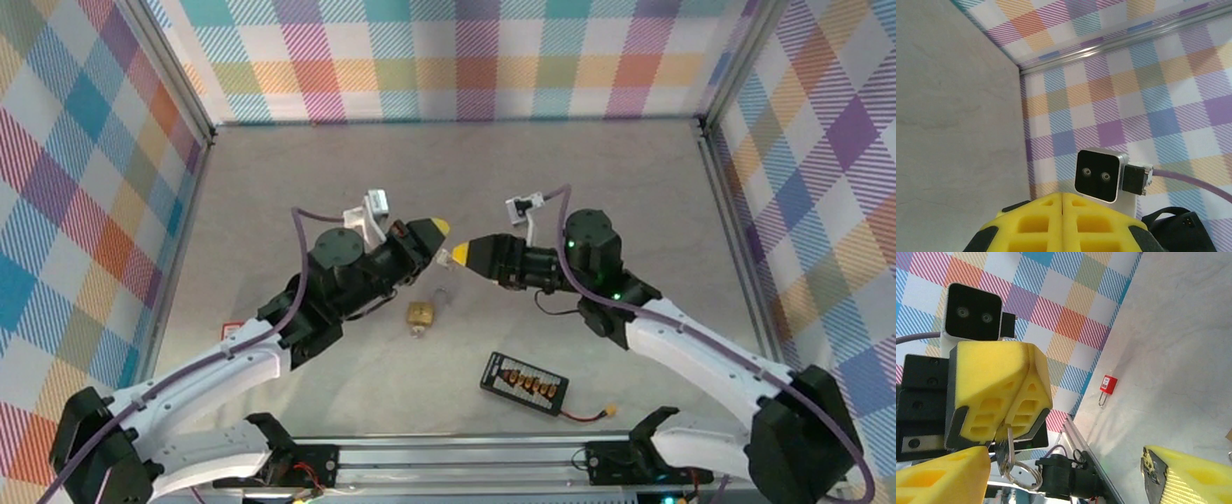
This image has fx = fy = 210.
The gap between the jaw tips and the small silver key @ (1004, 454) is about 4 cm.
